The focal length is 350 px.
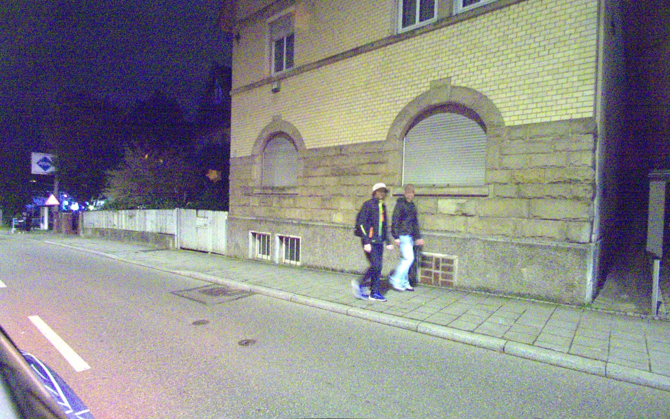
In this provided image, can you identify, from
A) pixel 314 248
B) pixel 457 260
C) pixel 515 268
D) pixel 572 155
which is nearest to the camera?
pixel 572 155

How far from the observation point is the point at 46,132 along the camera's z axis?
26.3 meters

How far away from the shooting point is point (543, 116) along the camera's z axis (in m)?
5.26

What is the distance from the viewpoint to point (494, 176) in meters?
5.74

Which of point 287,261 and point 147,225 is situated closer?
point 287,261

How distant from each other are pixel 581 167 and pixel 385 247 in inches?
119

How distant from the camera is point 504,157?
18.6ft

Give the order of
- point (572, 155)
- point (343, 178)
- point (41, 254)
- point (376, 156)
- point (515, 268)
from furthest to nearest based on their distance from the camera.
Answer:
1. point (41, 254)
2. point (343, 178)
3. point (376, 156)
4. point (515, 268)
5. point (572, 155)

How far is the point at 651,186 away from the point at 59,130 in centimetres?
3455

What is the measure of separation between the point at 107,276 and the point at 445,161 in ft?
26.7

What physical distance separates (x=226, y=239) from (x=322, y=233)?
13.3ft

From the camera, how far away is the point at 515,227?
18.1 feet

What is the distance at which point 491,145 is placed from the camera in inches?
228

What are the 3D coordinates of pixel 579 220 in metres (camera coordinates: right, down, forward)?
(3.62, 0.16, 5.05)

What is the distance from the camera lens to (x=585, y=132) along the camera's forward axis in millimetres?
4979

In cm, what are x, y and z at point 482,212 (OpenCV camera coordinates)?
(259, 8, 591)

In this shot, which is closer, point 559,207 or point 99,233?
point 559,207

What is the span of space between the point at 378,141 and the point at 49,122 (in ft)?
98.4

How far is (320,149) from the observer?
8.39m

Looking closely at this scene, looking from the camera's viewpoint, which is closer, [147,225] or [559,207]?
[559,207]

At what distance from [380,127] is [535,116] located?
2.85m

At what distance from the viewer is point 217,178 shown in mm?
27878

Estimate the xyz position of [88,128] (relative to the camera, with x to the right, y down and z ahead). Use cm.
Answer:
(-1927, -623, 2784)
